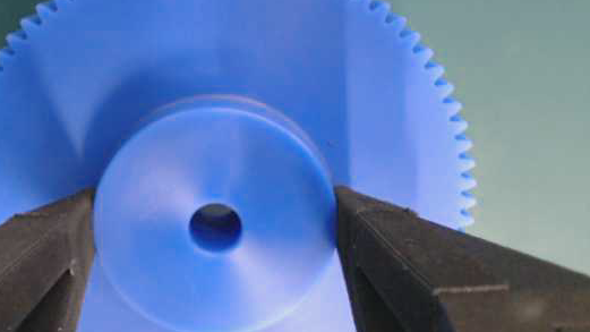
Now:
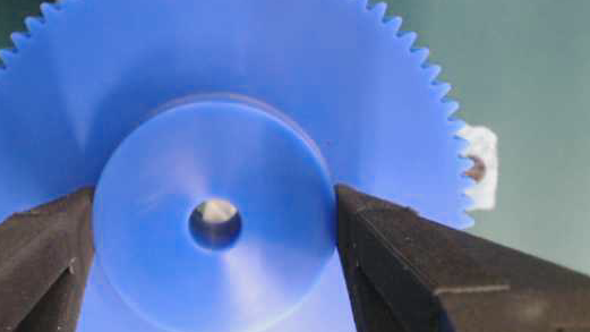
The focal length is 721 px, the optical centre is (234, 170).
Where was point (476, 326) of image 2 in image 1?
on the gripper
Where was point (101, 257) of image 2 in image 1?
moved
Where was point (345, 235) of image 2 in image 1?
on the gripper
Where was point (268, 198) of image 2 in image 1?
moved
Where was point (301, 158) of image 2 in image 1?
moved
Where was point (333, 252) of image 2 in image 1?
moved
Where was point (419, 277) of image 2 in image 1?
on the gripper
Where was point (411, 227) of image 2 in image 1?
on the gripper
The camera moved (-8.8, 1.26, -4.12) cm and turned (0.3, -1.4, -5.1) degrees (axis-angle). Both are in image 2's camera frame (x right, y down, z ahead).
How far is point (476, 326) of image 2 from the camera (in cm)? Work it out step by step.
In image 1: it moves with the camera, so can't triangulate
Depth ≈ 8.8 cm
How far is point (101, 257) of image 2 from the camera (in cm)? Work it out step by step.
In image 1: it moved, so can't triangulate
Depth ≈ 15.3 cm
